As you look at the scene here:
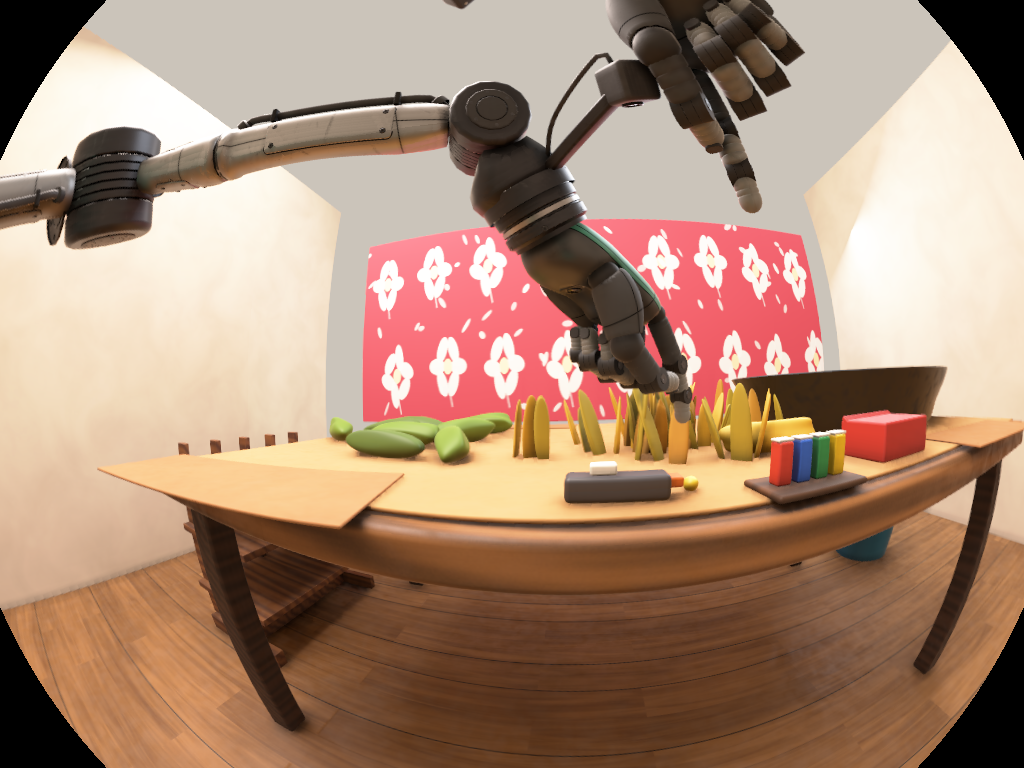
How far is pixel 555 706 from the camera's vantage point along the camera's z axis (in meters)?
0.60

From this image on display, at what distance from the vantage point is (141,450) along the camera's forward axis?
2.948 ft

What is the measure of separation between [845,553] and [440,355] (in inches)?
92.46

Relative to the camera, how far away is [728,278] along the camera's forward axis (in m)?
1.49

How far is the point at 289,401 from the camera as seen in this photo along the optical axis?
2.10 meters

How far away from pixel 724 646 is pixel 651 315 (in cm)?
117.4

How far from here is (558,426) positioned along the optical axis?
1.19 meters

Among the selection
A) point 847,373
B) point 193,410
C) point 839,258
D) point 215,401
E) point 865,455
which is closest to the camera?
point 865,455

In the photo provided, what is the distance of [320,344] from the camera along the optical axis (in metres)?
2.47

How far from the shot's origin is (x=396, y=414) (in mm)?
1752

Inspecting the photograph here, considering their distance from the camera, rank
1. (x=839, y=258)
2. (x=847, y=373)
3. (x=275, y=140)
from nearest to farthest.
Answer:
(x=275, y=140) → (x=847, y=373) → (x=839, y=258)

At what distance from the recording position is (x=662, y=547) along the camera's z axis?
235mm

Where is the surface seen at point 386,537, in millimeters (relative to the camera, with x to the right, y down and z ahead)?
(-115, 141, 273)

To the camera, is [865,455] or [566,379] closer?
[865,455]

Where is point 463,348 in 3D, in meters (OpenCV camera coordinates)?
(-0.248, -0.182, 1.705)

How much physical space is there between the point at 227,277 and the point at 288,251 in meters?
0.63

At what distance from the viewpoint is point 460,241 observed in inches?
68.31

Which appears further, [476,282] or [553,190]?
[476,282]

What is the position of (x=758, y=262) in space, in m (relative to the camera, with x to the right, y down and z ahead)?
(1.395, -0.688, 1.462)

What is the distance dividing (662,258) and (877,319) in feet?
6.17

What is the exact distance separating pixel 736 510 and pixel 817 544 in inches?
4.20

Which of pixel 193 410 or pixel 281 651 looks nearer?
pixel 281 651

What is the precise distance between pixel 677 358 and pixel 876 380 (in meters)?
0.59
